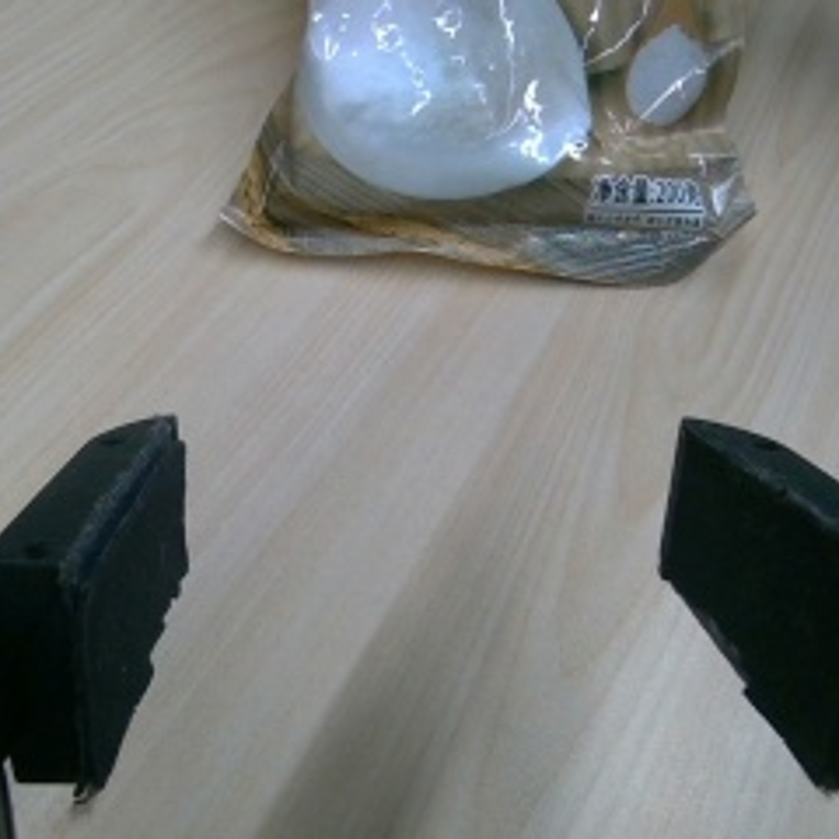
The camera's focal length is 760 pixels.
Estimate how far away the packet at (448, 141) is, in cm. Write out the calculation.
Real size ~ 13.2 cm
Endpoints: (256, 141), (728, 141)
Apparent size = 728 - 256 = 472 px
Depth = focal length * real size / apparent size = 760 * 13.2 / 472 = 21.3 cm
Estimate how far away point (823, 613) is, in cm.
7.2
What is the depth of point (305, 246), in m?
0.214
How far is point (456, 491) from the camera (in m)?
0.178
